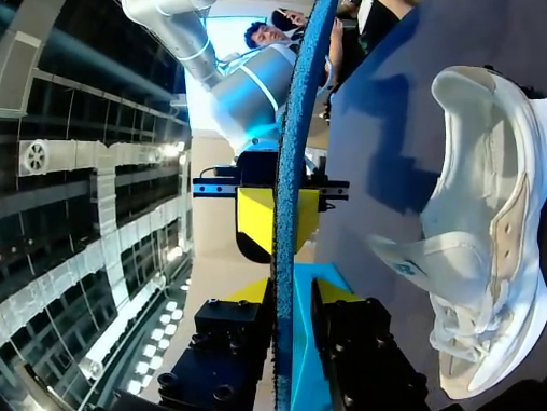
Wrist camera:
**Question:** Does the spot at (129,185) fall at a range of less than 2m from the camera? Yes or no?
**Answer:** No

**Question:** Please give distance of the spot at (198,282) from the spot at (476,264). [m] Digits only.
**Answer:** 2.85

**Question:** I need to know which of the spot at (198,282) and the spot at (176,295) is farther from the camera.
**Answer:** spot at (176,295)

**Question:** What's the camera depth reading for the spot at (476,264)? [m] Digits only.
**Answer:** 0.07

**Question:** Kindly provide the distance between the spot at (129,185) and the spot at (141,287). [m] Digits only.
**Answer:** 2.82

